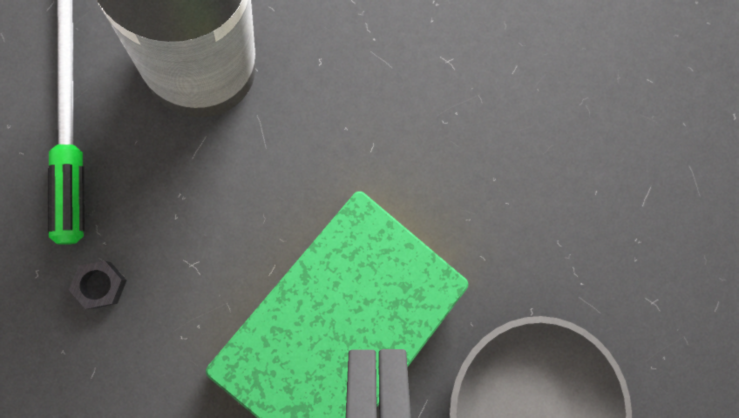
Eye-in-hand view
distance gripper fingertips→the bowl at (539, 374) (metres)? Roughly 0.169 m.
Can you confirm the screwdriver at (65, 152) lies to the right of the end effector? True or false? False.
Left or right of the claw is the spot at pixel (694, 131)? Pretty sure it's right.
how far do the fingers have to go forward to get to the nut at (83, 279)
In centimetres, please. 10.3 cm from the fingertips.
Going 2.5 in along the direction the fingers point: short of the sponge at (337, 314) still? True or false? True.
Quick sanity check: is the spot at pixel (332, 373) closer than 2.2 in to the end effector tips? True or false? False.
